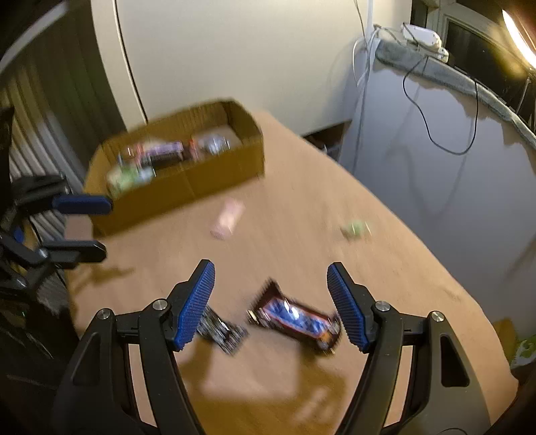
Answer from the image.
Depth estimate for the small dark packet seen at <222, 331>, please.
0.158 meters
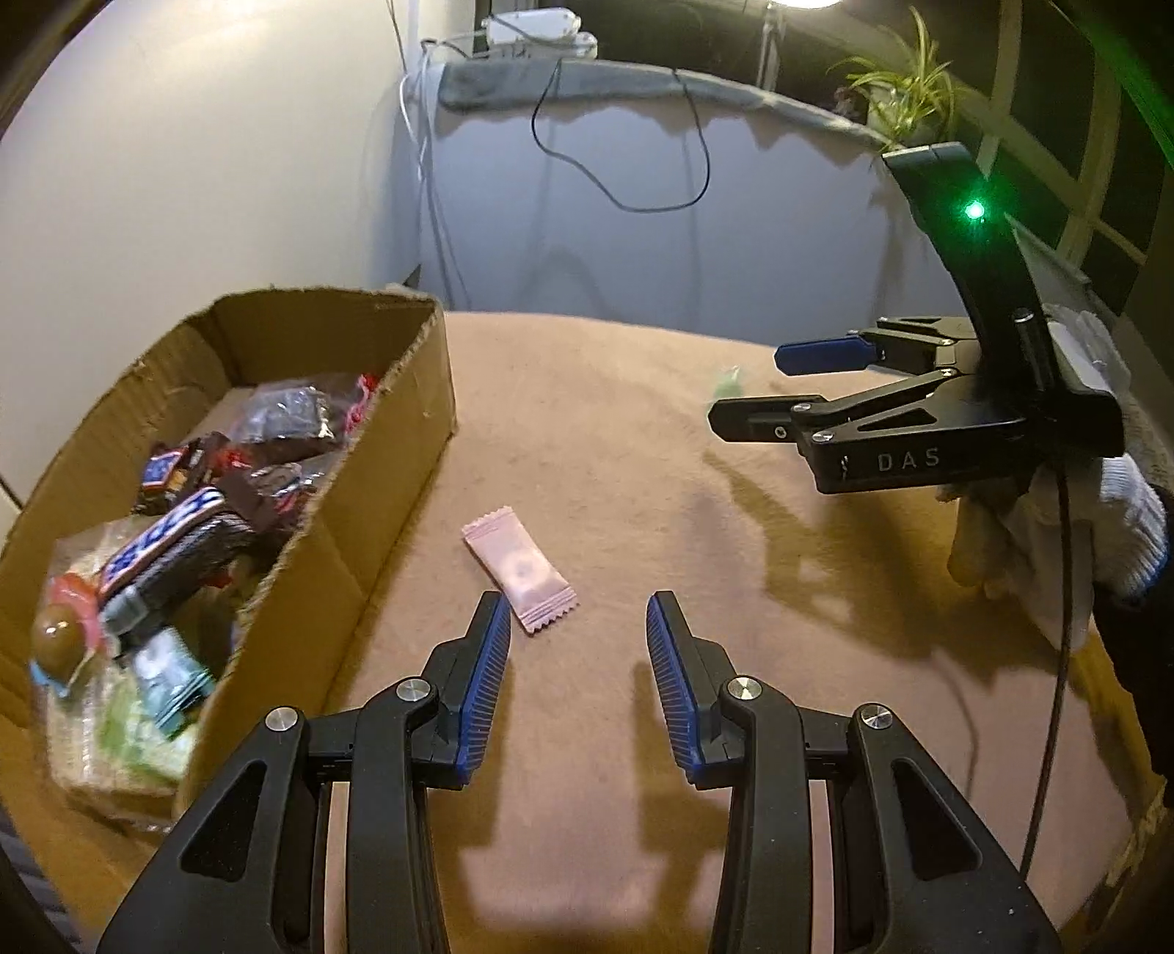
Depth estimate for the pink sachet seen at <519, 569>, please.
0.158 meters
